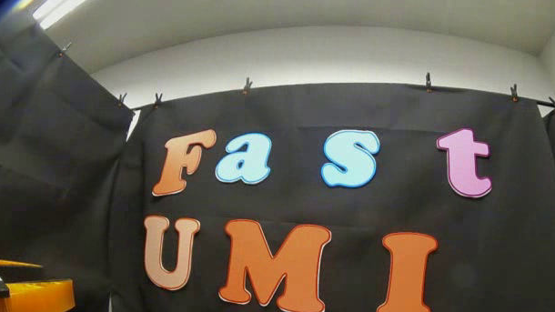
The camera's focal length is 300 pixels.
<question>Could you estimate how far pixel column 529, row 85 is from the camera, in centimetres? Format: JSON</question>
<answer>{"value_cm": 132.8}</answer>
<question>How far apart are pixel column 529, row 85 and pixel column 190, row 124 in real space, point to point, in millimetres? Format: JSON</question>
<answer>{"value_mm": 2004}</answer>
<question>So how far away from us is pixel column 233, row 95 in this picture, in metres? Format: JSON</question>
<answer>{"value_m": 1.310}</answer>
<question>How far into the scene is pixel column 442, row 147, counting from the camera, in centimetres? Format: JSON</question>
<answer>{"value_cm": 82.5}</answer>
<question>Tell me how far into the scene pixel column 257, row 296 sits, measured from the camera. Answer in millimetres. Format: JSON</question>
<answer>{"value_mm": 758}</answer>
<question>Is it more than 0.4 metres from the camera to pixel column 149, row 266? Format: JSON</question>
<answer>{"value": true}</answer>
